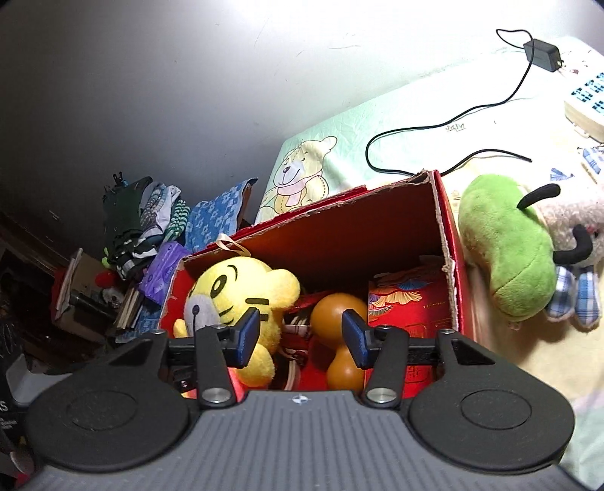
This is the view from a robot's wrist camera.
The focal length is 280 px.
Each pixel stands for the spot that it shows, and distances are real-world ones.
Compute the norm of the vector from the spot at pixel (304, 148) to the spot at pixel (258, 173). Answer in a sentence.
The distance separating the spot at pixel (304, 148) and the spot at pixel (258, 173) is roughly 25.3 centimeters.

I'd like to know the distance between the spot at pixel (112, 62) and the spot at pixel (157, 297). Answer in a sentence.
The 3D distance between the spot at pixel (112, 62) and the spot at pixel (157, 297) comes to 63.7 centimeters.

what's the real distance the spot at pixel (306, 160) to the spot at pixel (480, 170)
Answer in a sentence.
The distance of the spot at pixel (306, 160) from the spot at pixel (480, 170) is about 34.5 centimeters.

